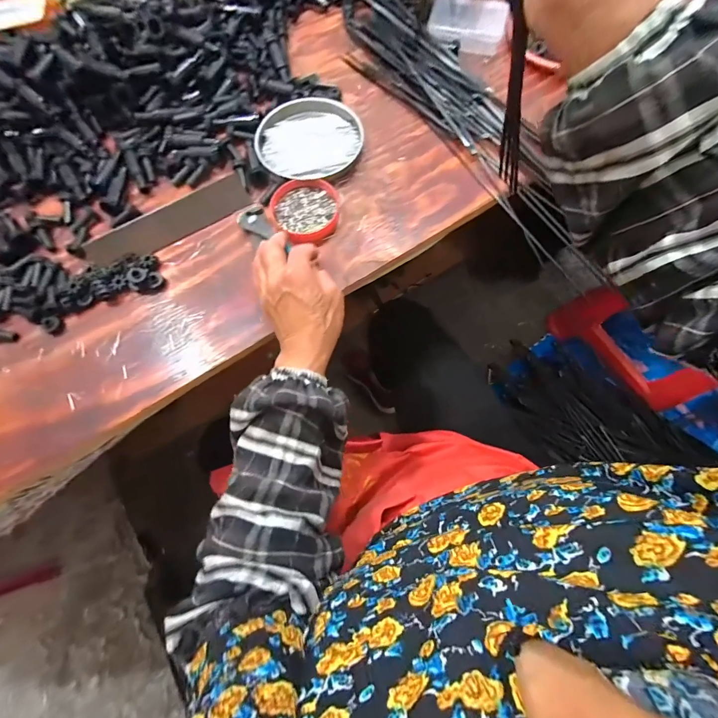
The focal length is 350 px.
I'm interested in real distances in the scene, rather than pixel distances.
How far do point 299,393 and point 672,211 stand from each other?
0.286 meters

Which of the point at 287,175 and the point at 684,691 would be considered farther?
the point at 287,175

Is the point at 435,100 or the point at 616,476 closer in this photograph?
the point at 616,476

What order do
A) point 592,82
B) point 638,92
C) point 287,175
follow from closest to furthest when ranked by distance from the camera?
1. point 638,92
2. point 592,82
3. point 287,175

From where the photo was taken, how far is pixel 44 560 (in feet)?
2.525

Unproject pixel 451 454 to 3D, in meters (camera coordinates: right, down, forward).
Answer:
(0.115, 0.119, 0.444)

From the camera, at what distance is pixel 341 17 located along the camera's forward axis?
54.3cm

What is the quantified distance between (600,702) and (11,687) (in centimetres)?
88.8

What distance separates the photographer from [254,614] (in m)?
0.238

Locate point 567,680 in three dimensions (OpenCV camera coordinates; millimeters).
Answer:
(88, 135, 149)

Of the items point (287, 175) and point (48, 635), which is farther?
point (48, 635)

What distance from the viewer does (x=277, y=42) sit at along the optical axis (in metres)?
0.505

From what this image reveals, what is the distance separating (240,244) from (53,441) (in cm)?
28.9

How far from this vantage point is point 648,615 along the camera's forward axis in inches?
5.97

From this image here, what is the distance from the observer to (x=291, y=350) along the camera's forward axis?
340 millimetres

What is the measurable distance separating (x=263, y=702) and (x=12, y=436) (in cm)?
37.1

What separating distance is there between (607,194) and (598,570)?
229 millimetres

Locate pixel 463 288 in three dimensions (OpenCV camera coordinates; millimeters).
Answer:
(360, -243, 1226)

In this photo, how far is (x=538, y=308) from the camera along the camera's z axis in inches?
46.44

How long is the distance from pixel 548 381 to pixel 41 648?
4.225ft

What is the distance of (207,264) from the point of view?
16.68 inches

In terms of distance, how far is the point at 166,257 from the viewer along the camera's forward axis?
422 mm

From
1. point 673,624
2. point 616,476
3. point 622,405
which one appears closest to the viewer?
point 673,624
